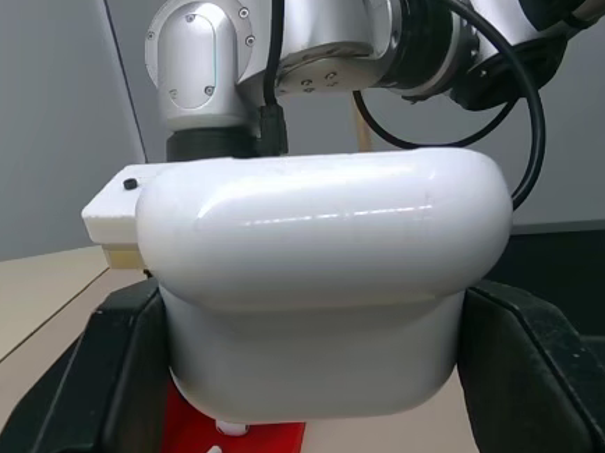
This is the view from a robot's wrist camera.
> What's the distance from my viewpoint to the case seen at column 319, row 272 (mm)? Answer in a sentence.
In camera coordinates, the case seen at column 319, row 272 has a depth of 72 millimeters.
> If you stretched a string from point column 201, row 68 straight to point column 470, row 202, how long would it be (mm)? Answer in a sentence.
The vector from point column 201, row 68 to point column 470, row 202 has a length of 213 millimeters.
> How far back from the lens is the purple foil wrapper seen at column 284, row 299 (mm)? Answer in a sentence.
I don't see any purple foil wrapper in this image.
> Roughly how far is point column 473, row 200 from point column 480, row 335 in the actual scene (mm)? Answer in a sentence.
From point column 473, row 200 to point column 480, row 335 it is 25 millimeters.
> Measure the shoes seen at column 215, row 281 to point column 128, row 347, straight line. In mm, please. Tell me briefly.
I don't see any shoes in this image.
